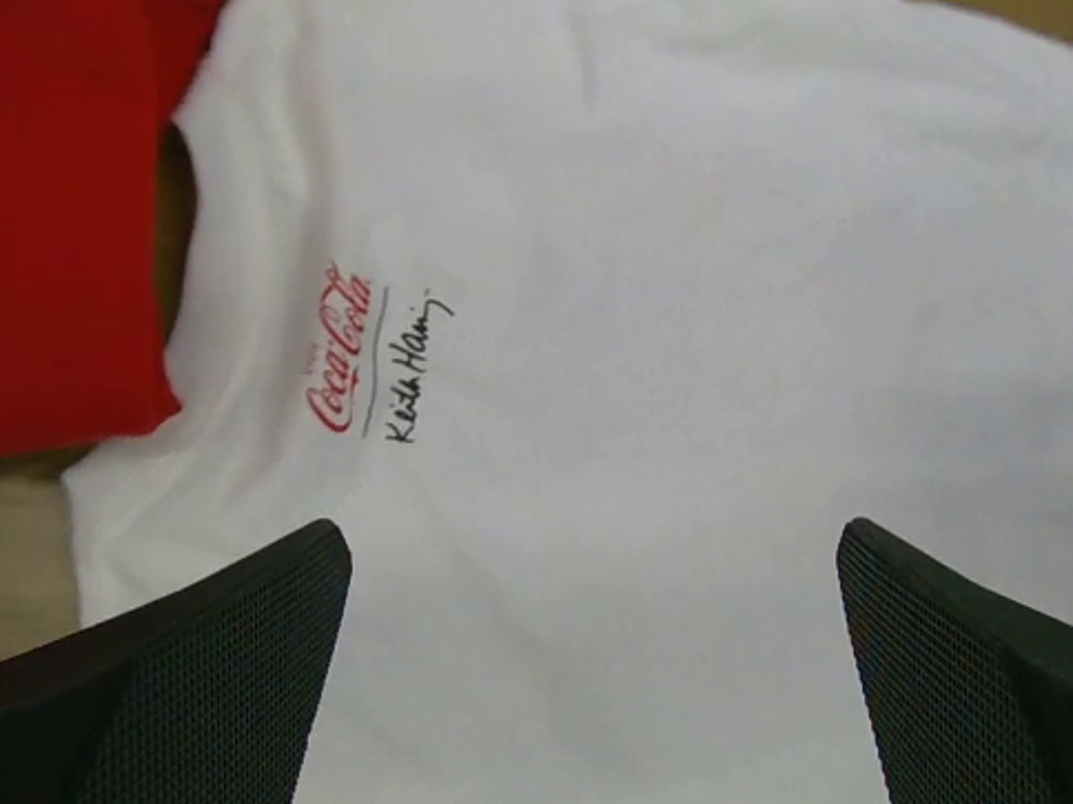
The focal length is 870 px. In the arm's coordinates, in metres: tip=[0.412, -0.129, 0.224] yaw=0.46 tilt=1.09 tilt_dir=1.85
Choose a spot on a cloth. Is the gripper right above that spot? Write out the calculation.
Cloth: pixel (65, 7)
Where the gripper would land: (437, 575)
Offset right in the picture ≈ -0.121 m
Offset up in the picture ≈ 0.152 m
Picture right, in the arm's axes = (cos(yaw), sin(yaw)) = (cos(0.46), sin(0.46)) = (0.896, 0.444)
Picture up, in the arm's axes = (-sin(yaw), cos(yaw)) = (-0.444, 0.896)
Move = offset right × picture right + offset up × picture up = -0.121 × (0.896, 0.444) + 0.152 × (-0.444, 0.896) = (-0.176, 0.082) m
New position = tip + move = (0.412, -0.129) + (-0.176, 0.082) = (0.236, -0.047) m
Distance to move = √((-0.176)² + 0.082²) = 0.194 m
Lined up (within 0.02 m)? 0.194 ≥ 0.02, so no
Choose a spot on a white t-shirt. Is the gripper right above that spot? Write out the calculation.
White t-shirt: pixel (621, 269)
Where the gripper would land: (437, 575)
Offset right in the picture ≈ 0.075 m
Offset up in the picture ≈ 0.135 m
Picture right, in the arm's axes = (cos(yaw), sin(yaw)) = (cos(0.46), sin(0.46)) = (0.896, 0.444)
Picture up, in the arm's axes = (-sin(yaw), cos(yaw)) = (-0.444, 0.896)
Move = offset right × picture right + offset up × picture up = 0.075 × (0.896, 0.444) + 0.135 × (-0.444, 0.896) = (0.007, 0.154) m
New position = tip + move = (0.412, -0.129) + (0.007, 0.154) = (0.419, 0.025) m
Distance to move = √(0.007² + 0.154²) = 0.154 m
Lined up (within 0.02 m)? 0.154 ≥ 0.02, so no
